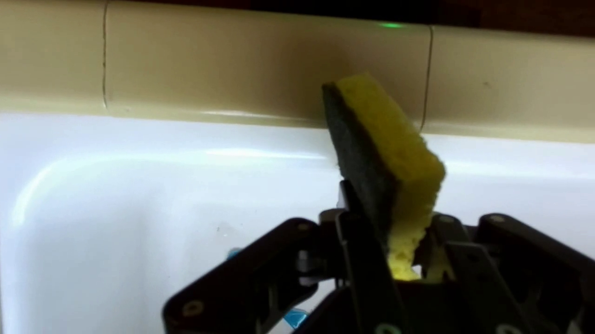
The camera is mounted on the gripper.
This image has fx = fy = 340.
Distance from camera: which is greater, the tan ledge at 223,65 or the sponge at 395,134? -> As for the tan ledge at 223,65 and the sponge at 395,134, the farther away is the tan ledge.
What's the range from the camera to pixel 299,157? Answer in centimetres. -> Pixel 299,157 has a depth from the camera of 20.9 centimetres.
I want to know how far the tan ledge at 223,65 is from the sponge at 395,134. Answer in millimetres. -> The 3D distance between the tan ledge at 223,65 and the sponge at 395,134 comes to 95 millimetres.
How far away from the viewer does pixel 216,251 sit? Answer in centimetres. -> From where the picture was taken, pixel 216,251 is about 36.0 centimetres away.
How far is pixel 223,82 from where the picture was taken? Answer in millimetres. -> The estimated depth of pixel 223,82 from the camera is 164 millimetres.
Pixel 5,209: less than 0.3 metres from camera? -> Yes
